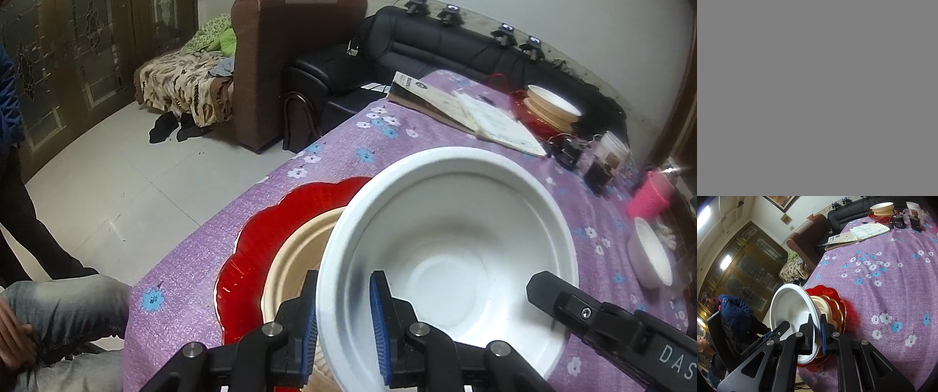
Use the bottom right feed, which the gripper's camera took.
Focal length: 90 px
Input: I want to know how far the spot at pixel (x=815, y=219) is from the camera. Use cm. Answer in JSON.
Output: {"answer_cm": 118.9}
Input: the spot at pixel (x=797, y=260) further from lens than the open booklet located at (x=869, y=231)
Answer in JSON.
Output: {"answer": true}
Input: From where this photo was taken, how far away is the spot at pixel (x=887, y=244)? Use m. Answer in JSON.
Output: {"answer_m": 0.199}
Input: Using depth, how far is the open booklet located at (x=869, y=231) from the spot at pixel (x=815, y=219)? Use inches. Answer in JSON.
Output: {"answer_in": 53.7}
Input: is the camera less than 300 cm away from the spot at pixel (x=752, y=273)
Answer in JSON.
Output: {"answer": true}
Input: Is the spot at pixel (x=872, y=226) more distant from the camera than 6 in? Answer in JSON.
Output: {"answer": true}
